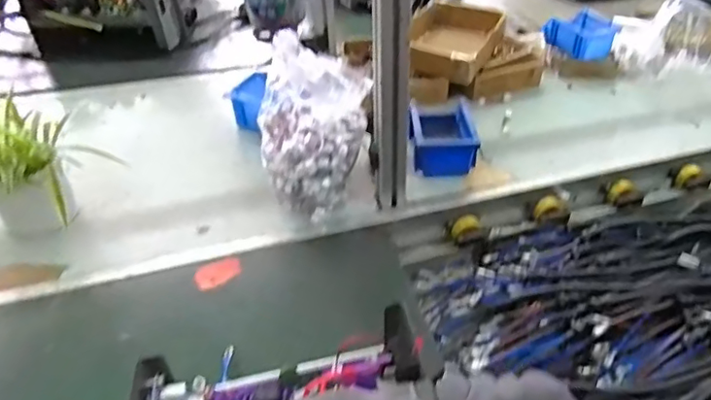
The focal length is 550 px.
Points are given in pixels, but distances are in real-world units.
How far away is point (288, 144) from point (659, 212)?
0.615 m

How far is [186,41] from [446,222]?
79.5 cm

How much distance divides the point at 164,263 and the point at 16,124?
0.280m

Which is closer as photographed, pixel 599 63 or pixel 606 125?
pixel 606 125

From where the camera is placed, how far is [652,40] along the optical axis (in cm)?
106.5

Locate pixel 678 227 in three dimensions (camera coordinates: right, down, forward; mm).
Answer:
(527, 46, 843)

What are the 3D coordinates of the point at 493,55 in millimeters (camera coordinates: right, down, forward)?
(298, -309, 1137)

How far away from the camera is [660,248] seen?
0.803 metres

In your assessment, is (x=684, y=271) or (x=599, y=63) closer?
(x=684, y=271)

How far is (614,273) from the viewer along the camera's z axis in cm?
77.7

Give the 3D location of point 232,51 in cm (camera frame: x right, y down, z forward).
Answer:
(-27.4, -34.2, 130.0)

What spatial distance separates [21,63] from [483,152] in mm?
987

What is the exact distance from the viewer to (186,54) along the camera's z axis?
1282 millimetres

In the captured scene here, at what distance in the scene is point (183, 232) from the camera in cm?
84.5

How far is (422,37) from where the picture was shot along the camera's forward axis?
120.2 cm

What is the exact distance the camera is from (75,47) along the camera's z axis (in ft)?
4.131

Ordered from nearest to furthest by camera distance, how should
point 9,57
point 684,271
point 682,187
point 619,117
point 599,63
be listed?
point 684,271, point 682,187, point 619,117, point 599,63, point 9,57

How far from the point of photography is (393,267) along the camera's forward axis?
0.790m

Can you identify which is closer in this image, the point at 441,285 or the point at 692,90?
the point at 441,285

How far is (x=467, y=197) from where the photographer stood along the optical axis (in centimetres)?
85.9

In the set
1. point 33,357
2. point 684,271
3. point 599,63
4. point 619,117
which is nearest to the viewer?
point 33,357

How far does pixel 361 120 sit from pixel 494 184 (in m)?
0.240

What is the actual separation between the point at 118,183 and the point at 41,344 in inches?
11.84
